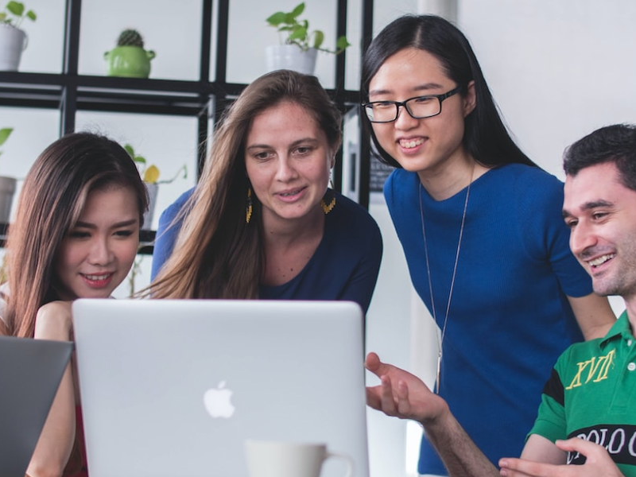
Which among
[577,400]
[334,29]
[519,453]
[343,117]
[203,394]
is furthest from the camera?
[334,29]

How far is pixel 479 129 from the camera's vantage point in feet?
6.17

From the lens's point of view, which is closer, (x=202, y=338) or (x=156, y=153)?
(x=202, y=338)

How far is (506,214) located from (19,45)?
6.09 feet

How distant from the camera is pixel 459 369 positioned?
197 cm

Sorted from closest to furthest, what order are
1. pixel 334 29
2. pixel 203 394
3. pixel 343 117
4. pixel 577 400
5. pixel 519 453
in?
pixel 203 394
pixel 577 400
pixel 519 453
pixel 343 117
pixel 334 29

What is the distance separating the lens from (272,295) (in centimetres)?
205

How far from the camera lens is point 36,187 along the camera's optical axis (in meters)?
1.79

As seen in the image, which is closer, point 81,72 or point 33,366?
point 33,366

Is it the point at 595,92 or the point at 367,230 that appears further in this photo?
the point at 595,92

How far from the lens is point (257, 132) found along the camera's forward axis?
1908mm

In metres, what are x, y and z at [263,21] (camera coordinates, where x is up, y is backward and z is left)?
(0.85, -3.46, 0.21)

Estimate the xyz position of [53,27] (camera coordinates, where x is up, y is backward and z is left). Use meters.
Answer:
(0.78, -3.31, 0.98)

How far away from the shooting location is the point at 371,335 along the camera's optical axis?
3413mm

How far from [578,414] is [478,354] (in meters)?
0.45

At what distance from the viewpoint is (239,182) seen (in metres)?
2.00

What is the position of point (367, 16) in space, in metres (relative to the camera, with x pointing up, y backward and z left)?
(0.76, -3.01, -0.17)

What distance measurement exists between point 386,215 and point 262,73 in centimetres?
73

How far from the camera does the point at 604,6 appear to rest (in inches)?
135

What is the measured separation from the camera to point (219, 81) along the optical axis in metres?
2.99

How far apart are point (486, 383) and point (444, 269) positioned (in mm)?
264

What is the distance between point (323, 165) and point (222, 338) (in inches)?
35.4

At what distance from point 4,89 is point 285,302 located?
89.9 inches
